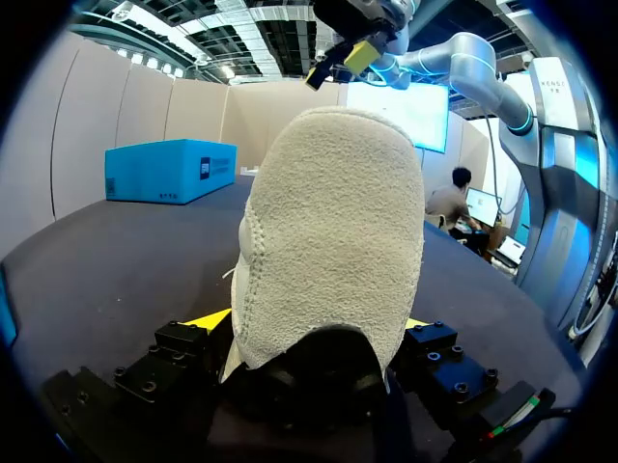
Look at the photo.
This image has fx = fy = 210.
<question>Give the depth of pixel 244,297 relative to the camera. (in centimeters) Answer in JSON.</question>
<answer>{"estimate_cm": 6.1}</answer>
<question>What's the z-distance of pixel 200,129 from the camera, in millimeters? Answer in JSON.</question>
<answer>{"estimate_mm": 2093}</answer>
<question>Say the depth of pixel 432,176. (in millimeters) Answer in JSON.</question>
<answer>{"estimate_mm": 1847}</answer>
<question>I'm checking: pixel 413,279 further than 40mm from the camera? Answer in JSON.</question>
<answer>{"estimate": true}</answer>
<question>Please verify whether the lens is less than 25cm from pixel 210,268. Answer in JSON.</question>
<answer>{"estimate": true}</answer>
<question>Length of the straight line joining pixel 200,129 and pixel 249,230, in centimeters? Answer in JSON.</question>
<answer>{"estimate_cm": 279.1}</answer>
